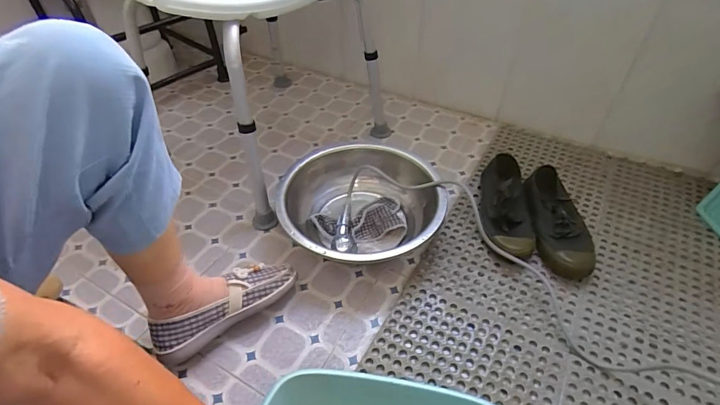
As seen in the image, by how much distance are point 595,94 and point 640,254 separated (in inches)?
18.96

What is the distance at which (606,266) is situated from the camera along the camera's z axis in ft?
2.54

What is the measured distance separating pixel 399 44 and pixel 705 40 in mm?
710

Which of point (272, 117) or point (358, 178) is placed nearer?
point (358, 178)

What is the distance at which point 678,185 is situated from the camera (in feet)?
3.07

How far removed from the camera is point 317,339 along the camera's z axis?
674mm

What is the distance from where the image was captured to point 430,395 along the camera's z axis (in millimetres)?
495

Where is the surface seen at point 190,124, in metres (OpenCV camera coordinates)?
(-0.485, -0.221, 1.142)

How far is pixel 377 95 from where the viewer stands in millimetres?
1034

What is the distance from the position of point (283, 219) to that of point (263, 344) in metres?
0.22

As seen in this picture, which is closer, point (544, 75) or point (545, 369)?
point (545, 369)

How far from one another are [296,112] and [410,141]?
1.165 feet

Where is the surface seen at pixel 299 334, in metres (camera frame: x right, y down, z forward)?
(-0.102, 0.225, 0.680)

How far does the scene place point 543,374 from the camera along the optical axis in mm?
626

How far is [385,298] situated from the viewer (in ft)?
2.38

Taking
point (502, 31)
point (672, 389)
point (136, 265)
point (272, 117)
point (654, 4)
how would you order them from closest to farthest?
point (136, 265) < point (672, 389) < point (654, 4) < point (502, 31) < point (272, 117)

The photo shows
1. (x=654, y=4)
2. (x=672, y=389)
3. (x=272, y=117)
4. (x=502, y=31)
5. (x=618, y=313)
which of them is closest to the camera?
(x=672, y=389)

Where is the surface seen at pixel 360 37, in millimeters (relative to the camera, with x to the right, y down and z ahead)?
(3, -495, 1196)

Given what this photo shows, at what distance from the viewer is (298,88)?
1274mm

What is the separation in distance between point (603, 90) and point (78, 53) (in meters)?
1.14

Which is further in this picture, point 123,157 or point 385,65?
point 385,65

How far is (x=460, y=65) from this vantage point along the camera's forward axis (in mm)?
1164

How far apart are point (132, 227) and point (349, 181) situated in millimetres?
509
